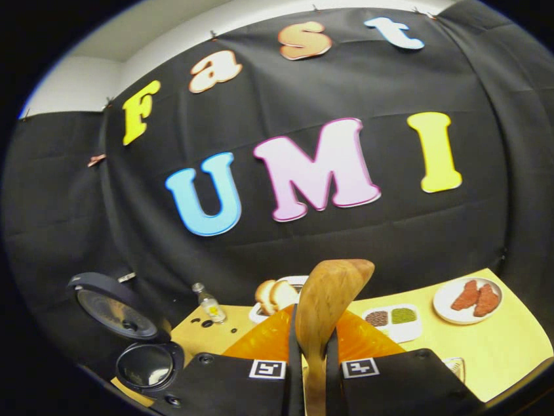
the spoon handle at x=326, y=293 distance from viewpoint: 3.2 inches
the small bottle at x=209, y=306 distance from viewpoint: 23.5 inches
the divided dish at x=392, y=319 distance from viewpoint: 16.1 inches
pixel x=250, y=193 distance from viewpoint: 26.9 inches
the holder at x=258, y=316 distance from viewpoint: 16.3 inches
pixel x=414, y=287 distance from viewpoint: 24.1 inches
